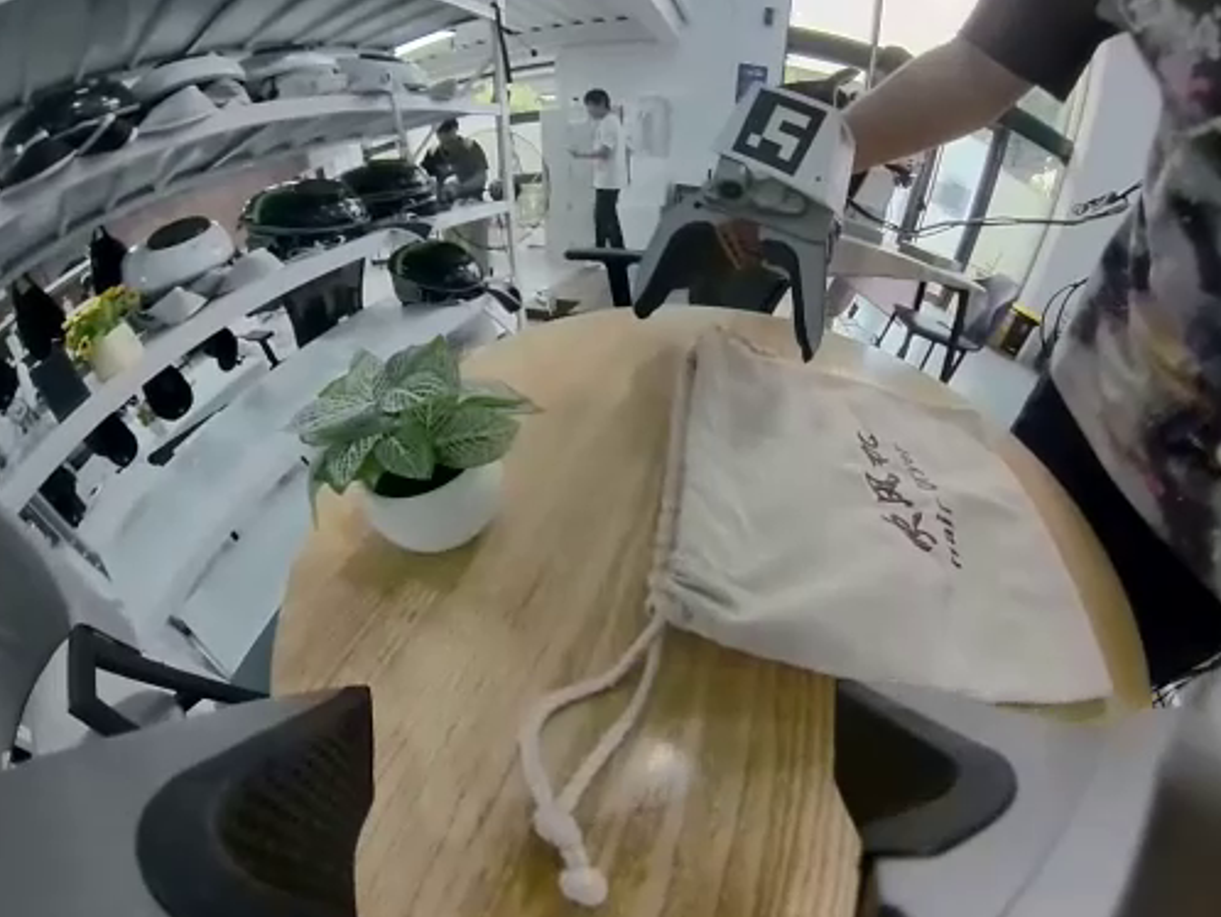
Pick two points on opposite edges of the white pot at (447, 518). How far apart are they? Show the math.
Physical size ≈ 5.3 cm
Edge pixels: (374, 525), (500, 501)
Size in the image = √((500 − 374)² + (525 − 501)²) = 128 px
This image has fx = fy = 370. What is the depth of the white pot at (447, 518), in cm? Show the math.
Distance = focal length × physical size / size in the image = 370 × 5.3 / 128 = 15.3 cm
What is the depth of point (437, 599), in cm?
14.8
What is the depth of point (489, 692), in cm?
12.5
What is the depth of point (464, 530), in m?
0.149
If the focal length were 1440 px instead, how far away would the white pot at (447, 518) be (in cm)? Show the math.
Distance = focal length × physical size / size in the image = 1440 × 5.3 / 128 = 59.6 cm
